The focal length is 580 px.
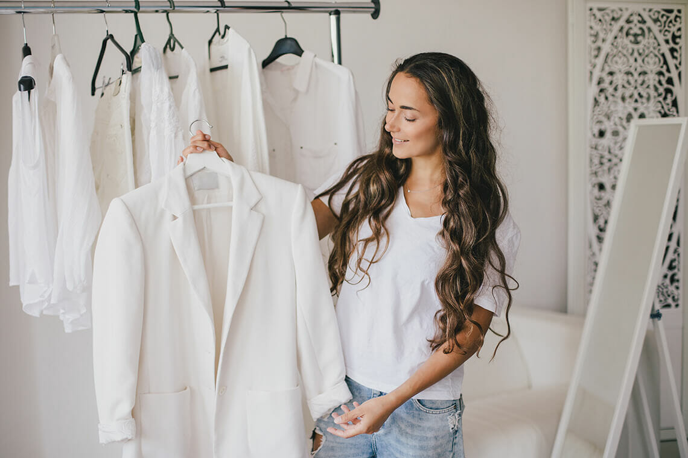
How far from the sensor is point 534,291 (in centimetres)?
322

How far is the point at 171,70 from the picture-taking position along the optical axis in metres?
1.67

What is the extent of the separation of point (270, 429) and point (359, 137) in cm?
94

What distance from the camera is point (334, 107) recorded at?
187 centimetres

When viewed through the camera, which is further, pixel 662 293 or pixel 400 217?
pixel 662 293

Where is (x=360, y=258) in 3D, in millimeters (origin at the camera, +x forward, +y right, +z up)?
(1497, 43, -76)

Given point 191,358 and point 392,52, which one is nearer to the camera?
point 191,358

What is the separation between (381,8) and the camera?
278 cm

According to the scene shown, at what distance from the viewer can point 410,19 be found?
9.25 feet

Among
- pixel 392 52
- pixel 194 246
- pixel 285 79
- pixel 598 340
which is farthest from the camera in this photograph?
pixel 392 52

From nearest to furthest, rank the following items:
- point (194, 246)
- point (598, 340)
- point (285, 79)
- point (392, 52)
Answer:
point (194, 246) → point (285, 79) → point (598, 340) → point (392, 52)

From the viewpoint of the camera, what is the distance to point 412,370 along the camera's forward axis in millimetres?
1469

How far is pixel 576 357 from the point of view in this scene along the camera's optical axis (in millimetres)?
2617

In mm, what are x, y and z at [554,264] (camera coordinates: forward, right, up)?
(3227, 1175, -201)

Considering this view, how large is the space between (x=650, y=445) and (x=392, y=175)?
1510 millimetres

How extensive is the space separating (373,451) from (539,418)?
113 centimetres

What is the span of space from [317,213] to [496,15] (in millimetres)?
1872

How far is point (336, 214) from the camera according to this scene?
5.49 ft

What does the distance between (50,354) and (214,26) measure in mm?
1598

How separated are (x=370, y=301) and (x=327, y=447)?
16.2 inches

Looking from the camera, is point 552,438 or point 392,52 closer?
point 552,438

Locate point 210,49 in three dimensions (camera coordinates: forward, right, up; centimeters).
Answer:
(176, -41, 55)

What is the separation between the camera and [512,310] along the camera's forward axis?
2.96 m
